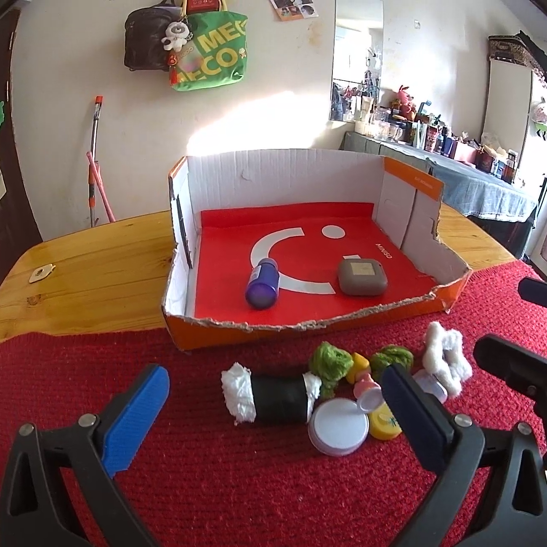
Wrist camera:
Would the orange cardboard box at (405, 198) be right of centre in a horizontally flipped copy of this image?
no
After the wrist spins the camera 360 degrees about its viewing axis, where does the orange cardboard box at (405, 198) appear, left or right?
right
